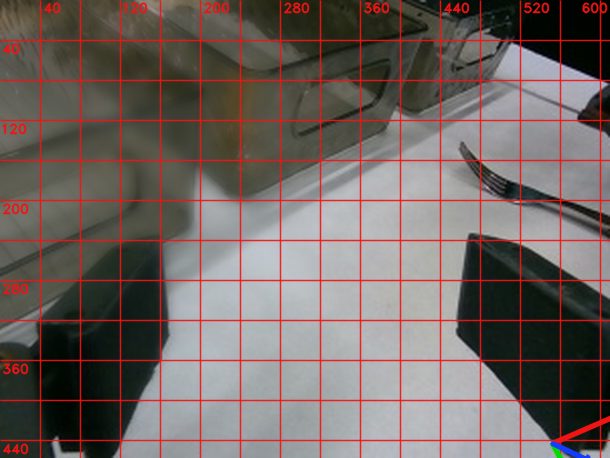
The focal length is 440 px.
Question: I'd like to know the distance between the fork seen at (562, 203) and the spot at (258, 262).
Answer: Approximately 20.7 centimeters.

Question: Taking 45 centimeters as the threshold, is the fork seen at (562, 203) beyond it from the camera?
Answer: No.

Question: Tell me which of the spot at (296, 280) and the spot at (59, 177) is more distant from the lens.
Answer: The spot at (296, 280).

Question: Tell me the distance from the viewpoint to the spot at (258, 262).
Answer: Approximately 21.5 centimeters.

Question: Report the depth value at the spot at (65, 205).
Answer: Approximately 21.2 centimeters.

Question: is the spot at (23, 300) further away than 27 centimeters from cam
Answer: No.

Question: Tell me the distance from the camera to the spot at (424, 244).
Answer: Approximately 24.9 centimeters.

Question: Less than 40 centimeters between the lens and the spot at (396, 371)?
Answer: Yes.

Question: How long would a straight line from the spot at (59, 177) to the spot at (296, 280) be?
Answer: Approximately 11.3 centimeters.

